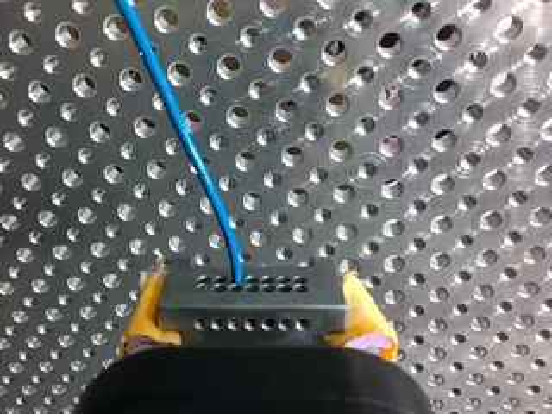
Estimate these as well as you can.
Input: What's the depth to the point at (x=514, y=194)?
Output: 22.7 centimetres
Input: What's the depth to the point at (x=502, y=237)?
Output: 23.6 centimetres
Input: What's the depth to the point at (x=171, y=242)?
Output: 24.9 centimetres
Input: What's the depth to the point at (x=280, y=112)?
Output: 21.4 centimetres
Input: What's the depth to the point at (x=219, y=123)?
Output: 21.4 centimetres
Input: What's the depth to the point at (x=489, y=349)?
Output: 27.2 centimetres
